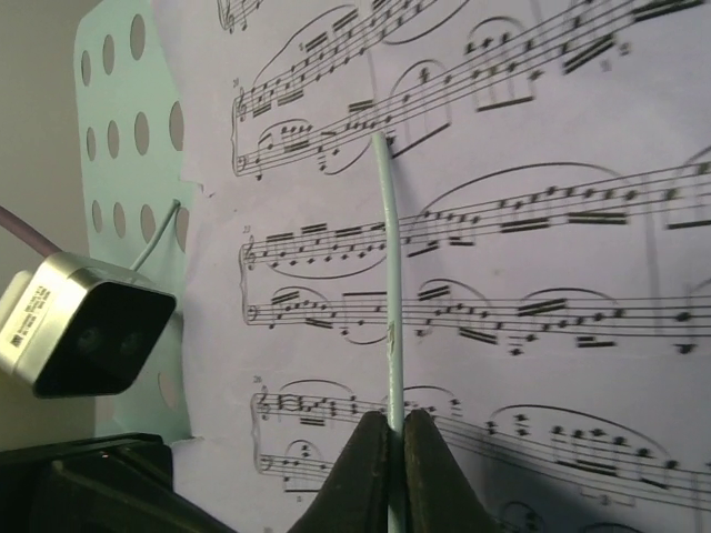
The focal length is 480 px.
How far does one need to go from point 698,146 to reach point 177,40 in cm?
18.3

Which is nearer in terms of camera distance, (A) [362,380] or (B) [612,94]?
(B) [612,94]

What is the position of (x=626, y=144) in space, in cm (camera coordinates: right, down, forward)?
(4.4, -2.0, 7.4)

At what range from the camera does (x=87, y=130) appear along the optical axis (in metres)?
0.296

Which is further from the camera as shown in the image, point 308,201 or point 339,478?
point 308,201

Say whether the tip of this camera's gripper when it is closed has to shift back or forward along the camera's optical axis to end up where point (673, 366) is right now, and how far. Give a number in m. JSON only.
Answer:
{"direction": "back", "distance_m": 0.023}

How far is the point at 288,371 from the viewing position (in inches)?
5.94

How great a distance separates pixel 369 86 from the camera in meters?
0.116

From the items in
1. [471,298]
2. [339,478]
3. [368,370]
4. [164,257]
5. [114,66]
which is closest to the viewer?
[339,478]

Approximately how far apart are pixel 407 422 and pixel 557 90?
0.217ft

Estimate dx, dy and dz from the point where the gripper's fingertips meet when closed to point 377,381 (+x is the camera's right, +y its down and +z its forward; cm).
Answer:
(-0.4, -0.5, 2.9)

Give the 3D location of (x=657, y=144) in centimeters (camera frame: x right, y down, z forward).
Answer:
(4.7, -1.9, 7.1)

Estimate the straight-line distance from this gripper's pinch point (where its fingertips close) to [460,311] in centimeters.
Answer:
2.9

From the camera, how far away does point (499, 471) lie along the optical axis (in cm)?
9.7

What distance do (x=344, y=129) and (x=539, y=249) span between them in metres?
0.062

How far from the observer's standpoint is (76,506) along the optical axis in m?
0.145

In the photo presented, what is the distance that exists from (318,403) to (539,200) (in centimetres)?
8.9

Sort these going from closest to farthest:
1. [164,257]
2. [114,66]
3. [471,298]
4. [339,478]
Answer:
[339,478], [471,298], [164,257], [114,66]

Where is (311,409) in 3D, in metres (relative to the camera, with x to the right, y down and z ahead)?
(-0.013, 0.043, 0.144)

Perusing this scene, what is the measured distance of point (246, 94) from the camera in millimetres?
156

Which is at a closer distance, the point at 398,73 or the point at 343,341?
the point at 398,73

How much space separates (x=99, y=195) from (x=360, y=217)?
0.748 feet

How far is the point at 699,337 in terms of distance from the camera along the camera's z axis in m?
0.068

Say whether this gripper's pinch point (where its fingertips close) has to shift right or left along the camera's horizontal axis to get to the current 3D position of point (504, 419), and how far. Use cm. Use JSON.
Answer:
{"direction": "right", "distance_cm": 2.1}

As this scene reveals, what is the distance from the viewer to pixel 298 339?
14.6 centimetres

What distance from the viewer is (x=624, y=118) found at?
0.074 m

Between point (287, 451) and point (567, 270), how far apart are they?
110mm
